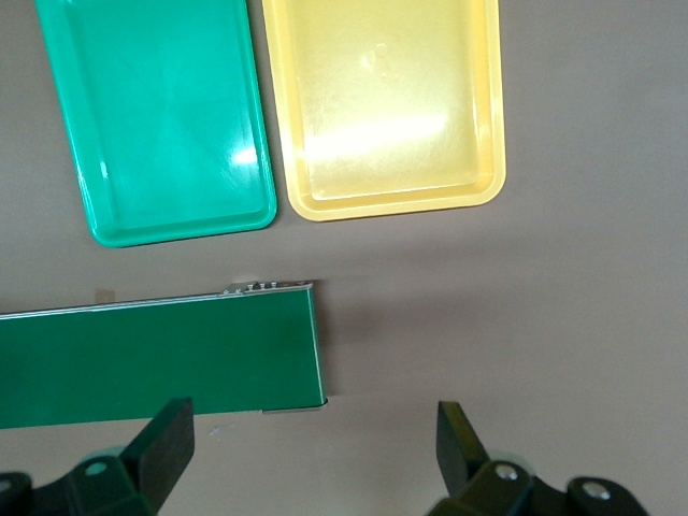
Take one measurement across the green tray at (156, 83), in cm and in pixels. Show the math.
Actual span ≈ 24.9 cm
Edges: (65, 127), (258, 97)
Apparent span = √((258 − 65)² + (127 − 97)²) = 195 px
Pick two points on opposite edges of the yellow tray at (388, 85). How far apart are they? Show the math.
Actual span ≈ 26.3 cm
Edges: (278, 111), (501, 99)
Apparent span = √((501 − 278)² + (111 − 99)²) = 223 px
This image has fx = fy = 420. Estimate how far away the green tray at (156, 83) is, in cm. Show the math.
Depth = focal length × actual span ÷ apparent span = 420 × 24.9 ÷ 195 = 53.6 cm
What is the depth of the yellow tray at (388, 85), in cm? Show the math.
Depth = focal length × actual span ÷ apparent span = 420 × 26.3 ÷ 223 = 49.5 cm
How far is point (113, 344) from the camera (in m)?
0.518
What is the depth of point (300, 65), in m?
0.512
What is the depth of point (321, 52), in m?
0.508
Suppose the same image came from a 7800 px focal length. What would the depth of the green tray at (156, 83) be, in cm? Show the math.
Depth = focal length × actual span ÷ apparent span = 7800 × 24.9 ÷ 195 = 996.0 cm
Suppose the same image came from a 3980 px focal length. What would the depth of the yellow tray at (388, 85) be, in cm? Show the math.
Depth = focal length × actual span ÷ apparent span = 3980 × 26.3 ÷ 223 = 469.4 cm
